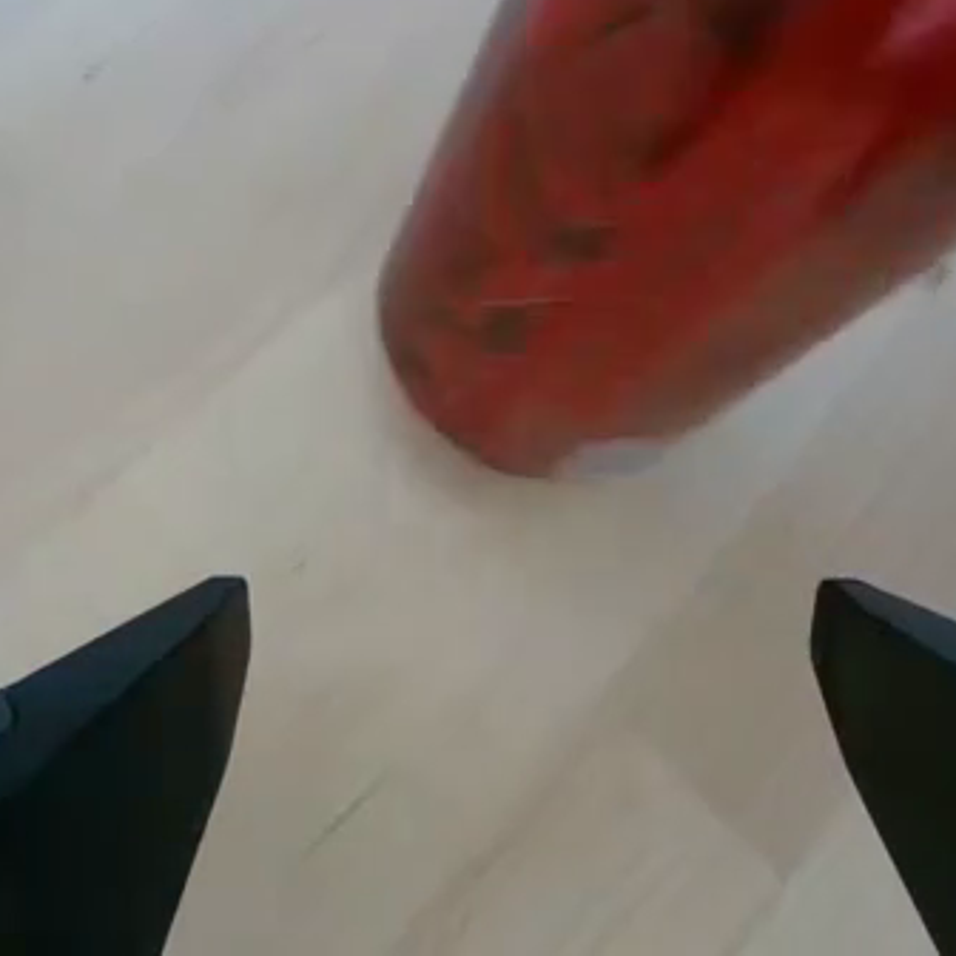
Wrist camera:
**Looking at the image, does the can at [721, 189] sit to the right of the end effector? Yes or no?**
yes

